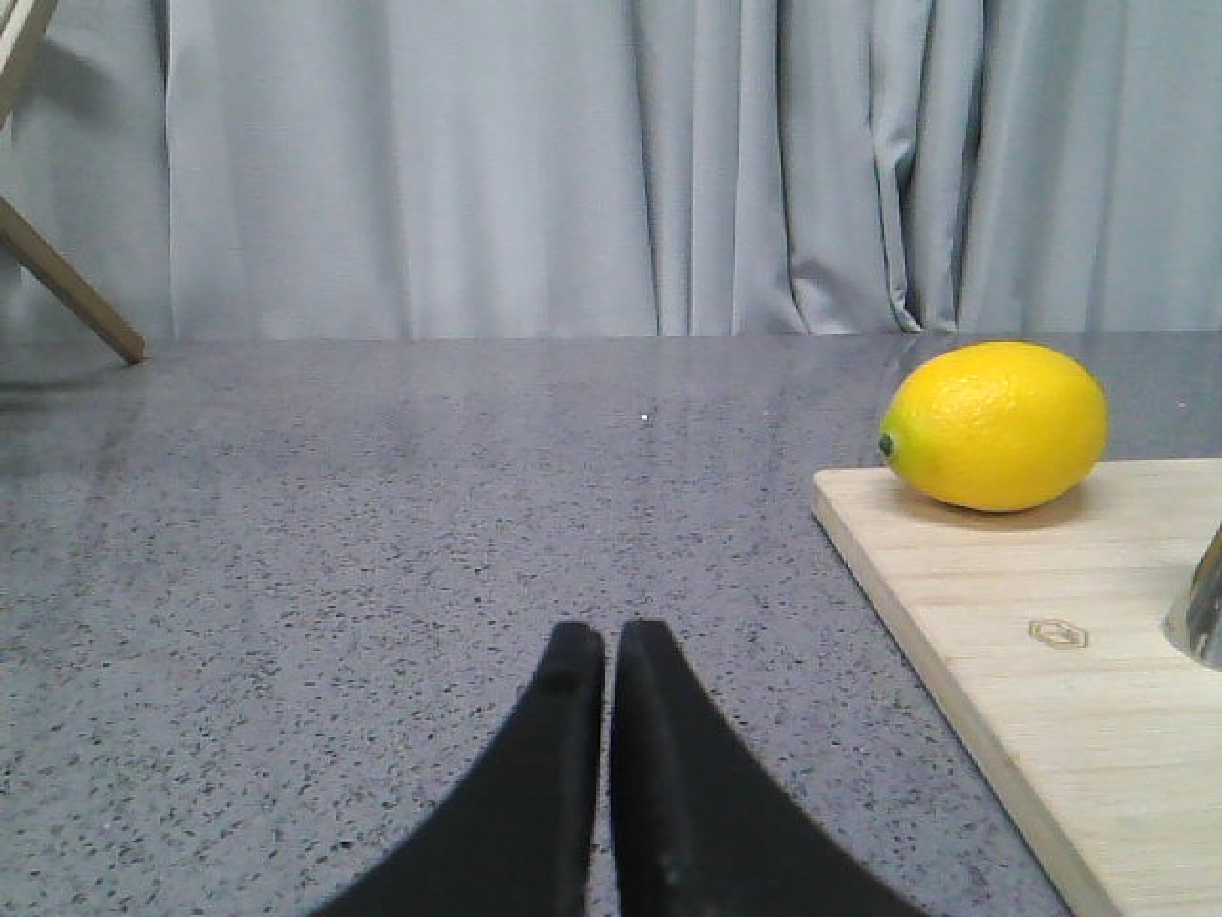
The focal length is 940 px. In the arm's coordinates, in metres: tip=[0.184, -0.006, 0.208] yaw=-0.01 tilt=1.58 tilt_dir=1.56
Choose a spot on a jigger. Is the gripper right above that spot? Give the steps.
Jigger: at (1190, 625)
Going straight down, the gripper lands: below the picture
Gap right in the picture ≈ 0.175 m
Gap up in the picture ≈ 0.142 m
Picture right, in the arm's axes = (cos(yaw), sin(yaw)) = (cos(-0.01), sin(-0.01)) = (1.000, -0.010)
Picture up, in the arm's axes = (-sin(yaw), cos(yaw)) = (0.010, 1.000)
Move = gap right × picture right + gap up × picture up = 0.175 × (1.000, -0.010) + 0.142 × (0.010, 1.000) = (0.176, 0.140) m
New position = tip + move = (0.184, -0.006) + (0.176, 0.140) = (0.360, 0.134) m
Distance to move = √(0.176² + 0.140²) = 0.225 m
Lined up (within 0.02 m)? 0.225 ≥ 0.02, so no
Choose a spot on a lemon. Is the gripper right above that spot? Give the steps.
Lemon: at (995, 425)
Going straight down, the gripper lands: below the picture
Gap right in the picture ≈ 0.144 m
Gap up in the picture ≈ 0.221 m
Picture right, in the arm's axes = (cos(yaw), sin(yaw)) = (cos(-0.01), sin(-0.01)) = (1.000, -0.010)
Picture up, in the arm's axes = (-sin(yaw), cos(yaw)) = (0.010, 1.000)
Move = gap right × picture right + gap up × picture up = 0.144 × (1.000, -0.010) + 0.221 × (0.010, 1.000) = (0.146, 0.220) m
New position = tip + move = (0.184, -0.006) + (0.146, 0.220) = (0.330, 0.214) m
Distance to move = √(0.146² + 0.220²) = 0.264 m
Lined up (within 0.02 m)? 0.264 ≥ 0.02, so no
